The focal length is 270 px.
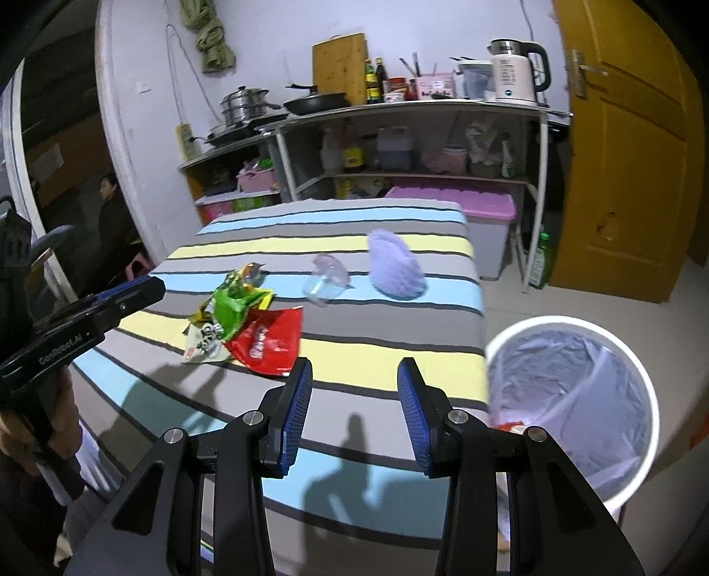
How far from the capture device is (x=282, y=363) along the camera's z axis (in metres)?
0.228

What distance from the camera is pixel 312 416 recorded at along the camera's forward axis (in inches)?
7.43

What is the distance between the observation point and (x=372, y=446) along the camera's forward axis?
0.537ft

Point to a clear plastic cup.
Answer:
(326,279)

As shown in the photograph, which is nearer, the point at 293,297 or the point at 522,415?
the point at 293,297

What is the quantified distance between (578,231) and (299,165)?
1.230 meters

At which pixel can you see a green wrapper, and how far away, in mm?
(231, 306), 242 mm

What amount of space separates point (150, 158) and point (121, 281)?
1189 mm

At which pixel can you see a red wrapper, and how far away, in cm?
(266, 341), 25.1 cm

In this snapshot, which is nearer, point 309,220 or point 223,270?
point 223,270

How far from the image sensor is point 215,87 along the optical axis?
1220 millimetres

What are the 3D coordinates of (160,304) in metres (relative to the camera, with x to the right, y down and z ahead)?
(-0.304, 0.011, 0.354)

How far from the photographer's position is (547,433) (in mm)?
61

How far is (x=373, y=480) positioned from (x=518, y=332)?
0.745 feet

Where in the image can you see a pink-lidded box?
[470,213]

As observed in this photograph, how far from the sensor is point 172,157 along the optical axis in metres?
1.130

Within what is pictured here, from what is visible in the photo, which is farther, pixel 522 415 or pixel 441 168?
pixel 441 168

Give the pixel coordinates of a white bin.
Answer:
(573, 395)

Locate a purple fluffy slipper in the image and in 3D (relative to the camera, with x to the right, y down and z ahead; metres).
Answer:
(395,266), at (0.040, -0.029, 0.254)

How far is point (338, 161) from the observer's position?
1.233 meters

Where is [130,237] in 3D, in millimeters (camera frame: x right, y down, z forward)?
(-1765, -475, 1598)

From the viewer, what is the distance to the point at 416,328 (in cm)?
24.4

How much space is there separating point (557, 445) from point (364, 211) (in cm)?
46.8
